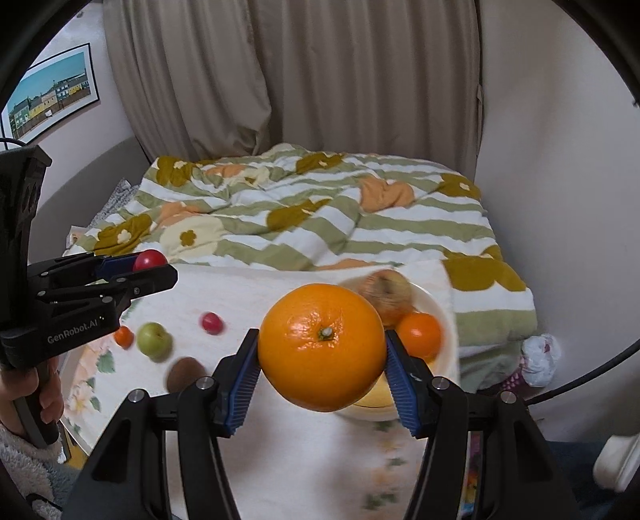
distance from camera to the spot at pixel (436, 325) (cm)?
26 cm or so.

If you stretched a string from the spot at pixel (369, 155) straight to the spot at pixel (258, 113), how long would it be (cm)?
They're about 62 cm apart.

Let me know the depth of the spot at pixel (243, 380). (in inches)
I'd estimate 3 in.

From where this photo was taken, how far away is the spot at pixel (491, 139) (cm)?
It's 81 cm away.

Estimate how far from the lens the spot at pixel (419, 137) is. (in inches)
It's 45 in away.

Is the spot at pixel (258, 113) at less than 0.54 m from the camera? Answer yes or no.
no

